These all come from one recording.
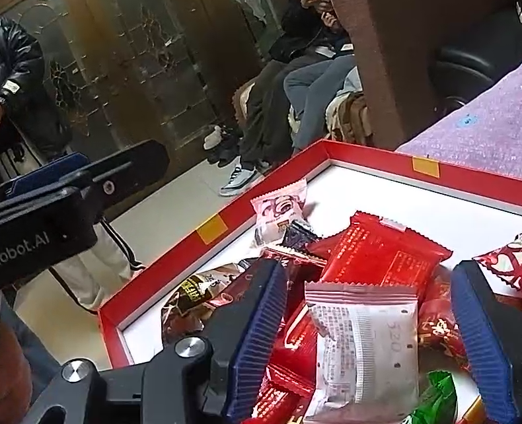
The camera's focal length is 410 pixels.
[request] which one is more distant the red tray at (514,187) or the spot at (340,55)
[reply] spot at (340,55)
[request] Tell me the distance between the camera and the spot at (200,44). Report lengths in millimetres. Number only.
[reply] 2877
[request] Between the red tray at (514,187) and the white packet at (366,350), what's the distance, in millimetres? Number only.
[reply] 148
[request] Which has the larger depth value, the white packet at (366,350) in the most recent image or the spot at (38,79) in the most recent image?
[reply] spot at (38,79) in the most recent image
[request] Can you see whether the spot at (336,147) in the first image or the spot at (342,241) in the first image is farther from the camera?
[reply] spot at (336,147) in the first image
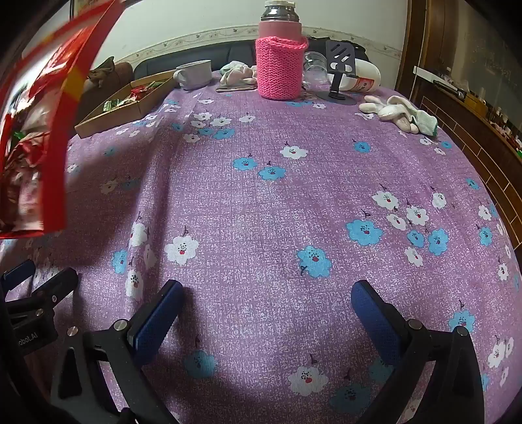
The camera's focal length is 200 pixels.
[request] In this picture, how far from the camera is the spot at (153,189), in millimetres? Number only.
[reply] 160
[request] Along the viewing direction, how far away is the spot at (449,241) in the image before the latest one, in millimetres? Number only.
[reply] 238
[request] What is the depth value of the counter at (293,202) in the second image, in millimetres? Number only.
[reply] 150
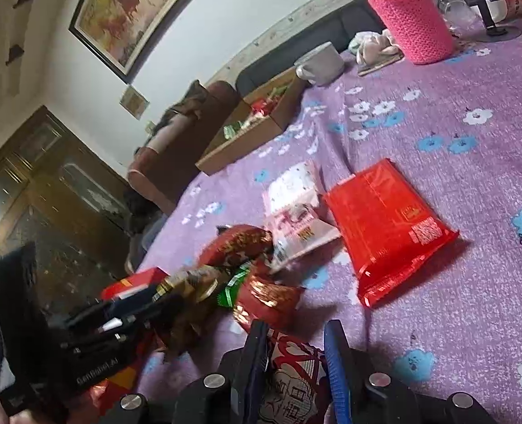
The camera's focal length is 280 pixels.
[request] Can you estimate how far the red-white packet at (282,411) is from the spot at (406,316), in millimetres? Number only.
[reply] 74
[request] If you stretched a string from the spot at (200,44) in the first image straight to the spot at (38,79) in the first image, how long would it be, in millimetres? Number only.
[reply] 1786
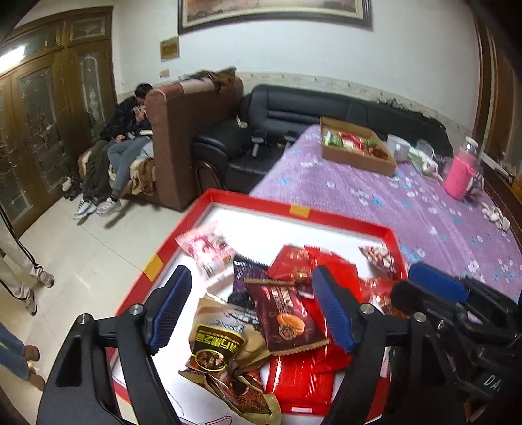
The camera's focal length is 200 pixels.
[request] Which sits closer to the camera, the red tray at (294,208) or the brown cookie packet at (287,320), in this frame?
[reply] brown cookie packet
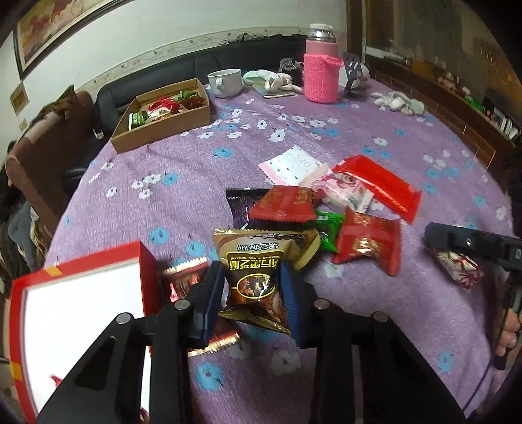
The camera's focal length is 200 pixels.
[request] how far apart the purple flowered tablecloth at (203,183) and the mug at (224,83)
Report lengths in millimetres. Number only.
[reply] 310
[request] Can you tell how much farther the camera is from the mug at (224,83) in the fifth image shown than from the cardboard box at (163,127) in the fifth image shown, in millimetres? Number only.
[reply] 82
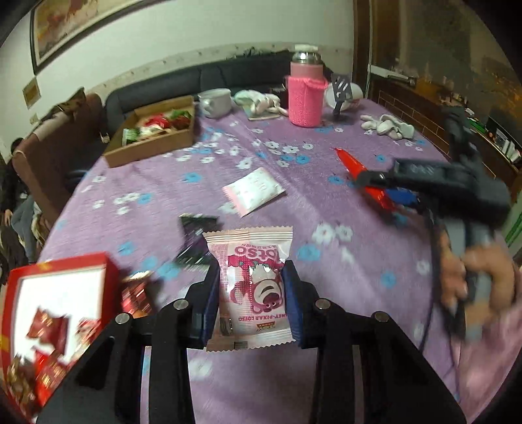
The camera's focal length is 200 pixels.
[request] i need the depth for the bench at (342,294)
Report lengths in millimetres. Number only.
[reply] 162
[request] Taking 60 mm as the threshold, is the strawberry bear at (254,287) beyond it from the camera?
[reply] yes
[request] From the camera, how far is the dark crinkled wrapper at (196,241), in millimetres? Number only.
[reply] 205
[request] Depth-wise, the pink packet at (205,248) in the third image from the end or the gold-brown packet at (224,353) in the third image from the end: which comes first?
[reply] gold-brown packet
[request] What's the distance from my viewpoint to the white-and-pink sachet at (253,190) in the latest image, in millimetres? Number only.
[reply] 245
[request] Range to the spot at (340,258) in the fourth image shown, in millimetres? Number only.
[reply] 184
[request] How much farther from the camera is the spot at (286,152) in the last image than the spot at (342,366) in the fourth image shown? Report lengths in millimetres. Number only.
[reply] 221
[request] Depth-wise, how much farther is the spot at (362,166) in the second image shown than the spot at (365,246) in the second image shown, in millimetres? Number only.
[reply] 53
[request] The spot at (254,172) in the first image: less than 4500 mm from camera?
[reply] yes
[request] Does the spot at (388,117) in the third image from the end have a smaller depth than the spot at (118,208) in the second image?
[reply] no
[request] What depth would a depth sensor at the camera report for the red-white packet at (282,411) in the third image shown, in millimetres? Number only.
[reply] 77
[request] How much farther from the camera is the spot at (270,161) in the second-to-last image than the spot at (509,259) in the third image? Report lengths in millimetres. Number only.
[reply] 140
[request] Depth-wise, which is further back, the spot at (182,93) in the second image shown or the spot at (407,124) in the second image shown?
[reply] spot at (182,93) in the second image shown
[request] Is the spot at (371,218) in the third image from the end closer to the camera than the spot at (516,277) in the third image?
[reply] no
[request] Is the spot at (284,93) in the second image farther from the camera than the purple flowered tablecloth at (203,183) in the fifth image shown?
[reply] yes
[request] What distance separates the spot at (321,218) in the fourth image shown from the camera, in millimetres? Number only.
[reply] 246
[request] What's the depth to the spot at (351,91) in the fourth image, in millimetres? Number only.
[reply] 1301
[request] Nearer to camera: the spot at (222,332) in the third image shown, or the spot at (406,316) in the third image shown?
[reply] spot at (406,316) in the third image shown
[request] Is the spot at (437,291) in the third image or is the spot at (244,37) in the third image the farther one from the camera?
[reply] spot at (244,37) in the third image
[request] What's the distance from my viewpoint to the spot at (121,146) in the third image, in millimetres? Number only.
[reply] 2885
